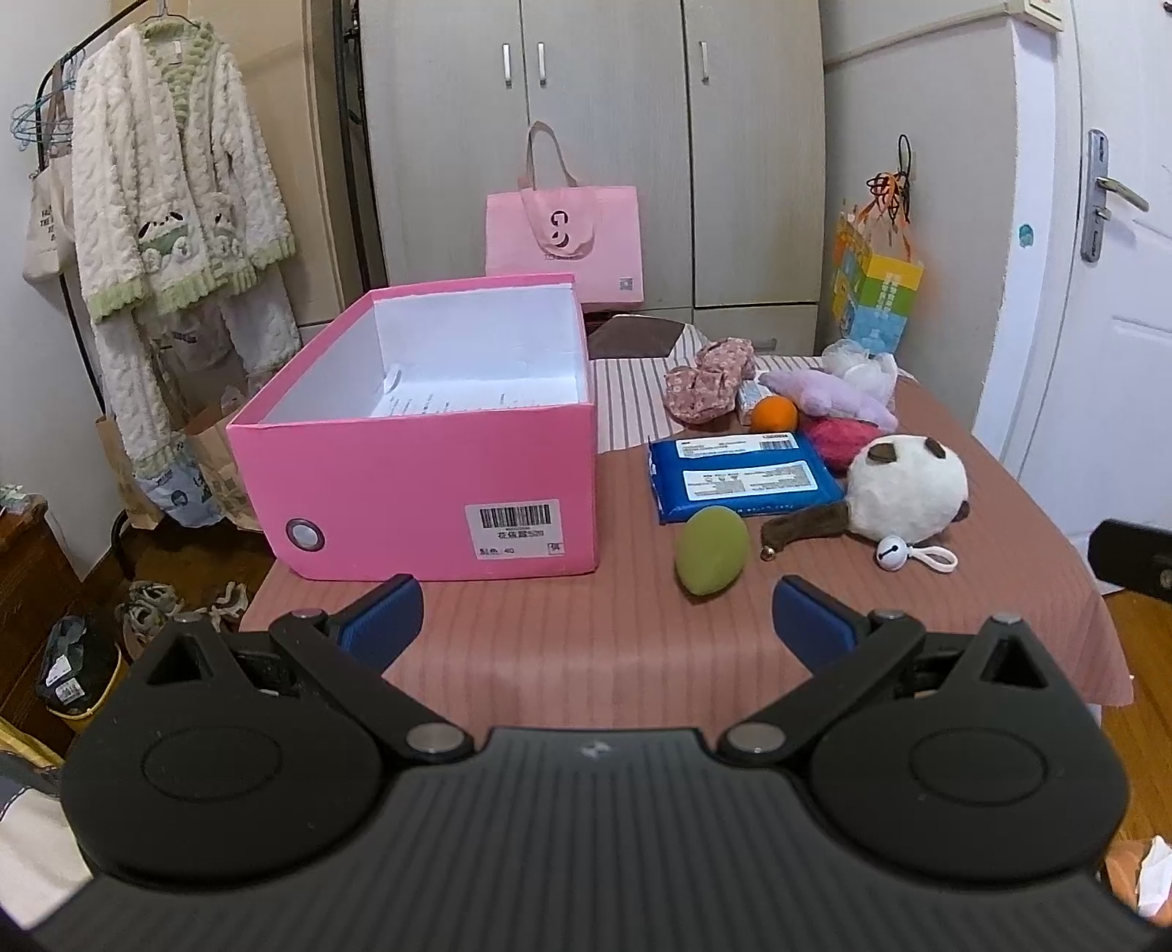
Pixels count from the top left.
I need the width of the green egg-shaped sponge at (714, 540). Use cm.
approximately 4.0 centimeters
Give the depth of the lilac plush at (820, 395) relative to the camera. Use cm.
approximately 38.2 centimeters
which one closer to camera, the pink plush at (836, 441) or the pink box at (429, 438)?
the pink box
